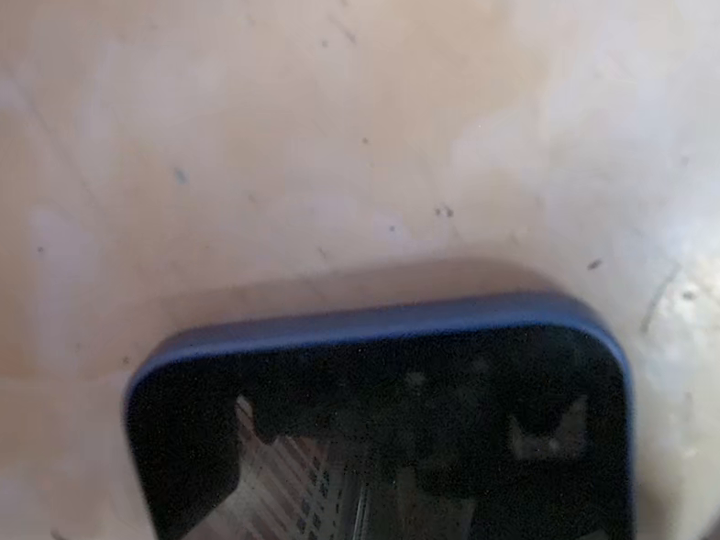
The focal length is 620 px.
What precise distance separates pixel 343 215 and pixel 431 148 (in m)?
0.015

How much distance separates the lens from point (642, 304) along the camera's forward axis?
0.089 metres

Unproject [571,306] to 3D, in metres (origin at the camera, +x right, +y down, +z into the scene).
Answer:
(0.031, 0.005, 0.088)

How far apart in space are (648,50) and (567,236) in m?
0.025

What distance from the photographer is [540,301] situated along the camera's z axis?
3.41 inches

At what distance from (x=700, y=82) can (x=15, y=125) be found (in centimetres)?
9.3

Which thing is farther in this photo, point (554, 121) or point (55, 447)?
point (55, 447)

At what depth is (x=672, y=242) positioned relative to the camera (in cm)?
8.5

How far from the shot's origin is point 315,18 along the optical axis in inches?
3.12

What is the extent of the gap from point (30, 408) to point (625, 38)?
103 millimetres

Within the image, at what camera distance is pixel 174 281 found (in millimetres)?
94

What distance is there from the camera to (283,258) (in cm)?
9.1

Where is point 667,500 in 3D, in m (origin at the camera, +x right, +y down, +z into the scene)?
(0.050, 0.034, 0.100)

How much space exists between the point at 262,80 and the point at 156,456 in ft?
0.179

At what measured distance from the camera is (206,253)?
0.092 m

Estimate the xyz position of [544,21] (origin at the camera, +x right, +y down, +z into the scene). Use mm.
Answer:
(24, -30, 77)

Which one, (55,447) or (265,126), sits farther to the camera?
(55,447)

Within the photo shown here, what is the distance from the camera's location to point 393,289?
9.1cm

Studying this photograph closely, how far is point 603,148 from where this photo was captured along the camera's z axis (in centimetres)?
8.2

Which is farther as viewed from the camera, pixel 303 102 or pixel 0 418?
pixel 0 418

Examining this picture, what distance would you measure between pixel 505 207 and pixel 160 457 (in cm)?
6.2
